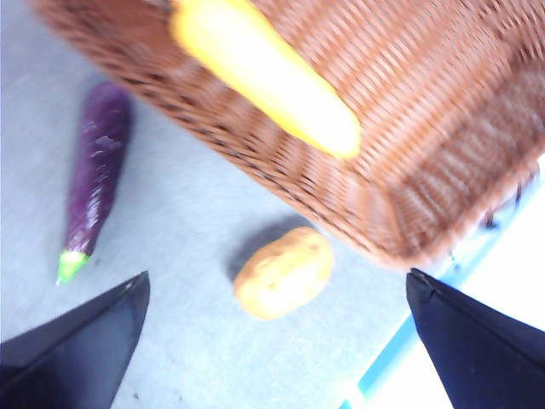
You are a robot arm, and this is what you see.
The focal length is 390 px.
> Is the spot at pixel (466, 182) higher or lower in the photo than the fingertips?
Higher
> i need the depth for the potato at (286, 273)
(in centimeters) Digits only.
32.8
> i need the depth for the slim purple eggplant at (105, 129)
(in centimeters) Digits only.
32.5
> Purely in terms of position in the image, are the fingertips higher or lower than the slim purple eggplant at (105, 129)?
Lower
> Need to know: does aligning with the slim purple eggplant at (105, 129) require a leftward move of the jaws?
Yes
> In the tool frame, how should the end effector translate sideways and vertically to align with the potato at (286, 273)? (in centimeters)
right 0.6, down 9.7
